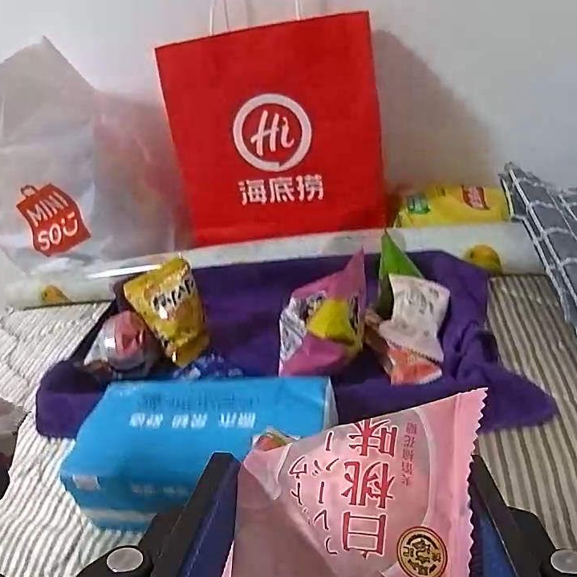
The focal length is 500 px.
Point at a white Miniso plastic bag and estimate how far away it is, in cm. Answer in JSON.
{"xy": [67, 190], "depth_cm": 47.8}
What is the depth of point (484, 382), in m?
0.312
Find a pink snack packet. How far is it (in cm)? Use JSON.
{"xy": [343, 509], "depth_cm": 10.9}
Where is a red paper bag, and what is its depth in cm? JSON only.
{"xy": [272, 110], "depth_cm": 46.4}
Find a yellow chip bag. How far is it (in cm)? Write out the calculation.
Location: (165, 295)
Edge pixels: (152, 271), (196, 357)
Size in the image = sqrt((196 - 152)^2 + (357 - 271)^2) = 97 px
Actual size: about 8.0 cm
Distance from the camera = focal length * actual size / size in the image = 500 * 8.0 / 97 = 41.2 cm
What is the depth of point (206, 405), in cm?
27.7
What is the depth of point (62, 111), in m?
0.434
